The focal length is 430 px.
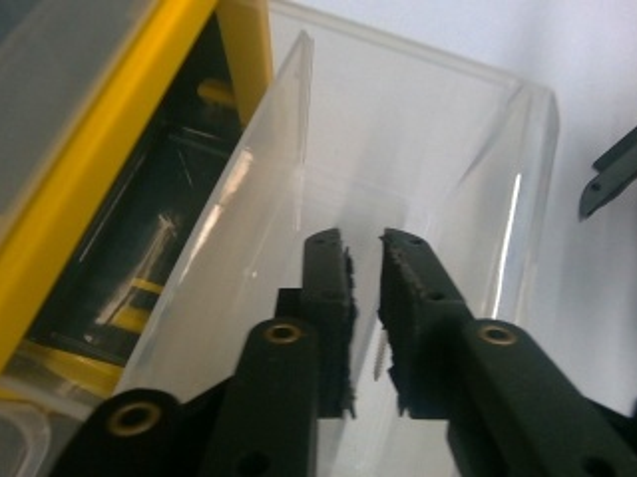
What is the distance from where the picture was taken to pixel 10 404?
0.272 ft

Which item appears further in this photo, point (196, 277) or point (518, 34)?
point (518, 34)

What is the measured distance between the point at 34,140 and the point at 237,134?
122 millimetres

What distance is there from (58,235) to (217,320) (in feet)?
0.374

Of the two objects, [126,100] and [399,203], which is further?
[399,203]

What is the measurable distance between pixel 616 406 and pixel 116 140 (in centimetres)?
22.2

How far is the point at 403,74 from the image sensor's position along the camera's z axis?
0.444ft

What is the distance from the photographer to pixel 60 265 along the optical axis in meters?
0.087

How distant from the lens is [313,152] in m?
0.213

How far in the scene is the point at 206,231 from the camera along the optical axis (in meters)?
0.105

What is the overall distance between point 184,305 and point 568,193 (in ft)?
0.681

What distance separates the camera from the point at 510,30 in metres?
0.270

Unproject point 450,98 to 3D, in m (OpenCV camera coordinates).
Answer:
(0.042, -0.045, 0.137)

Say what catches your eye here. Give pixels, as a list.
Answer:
- clear drawer (421, 140)

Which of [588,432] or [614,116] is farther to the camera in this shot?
[614,116]

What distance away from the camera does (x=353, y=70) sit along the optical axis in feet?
0.464

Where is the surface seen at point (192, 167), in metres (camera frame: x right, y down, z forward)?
(-0.059, -0.033, 0.203)

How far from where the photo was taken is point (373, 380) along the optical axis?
7.50 inches
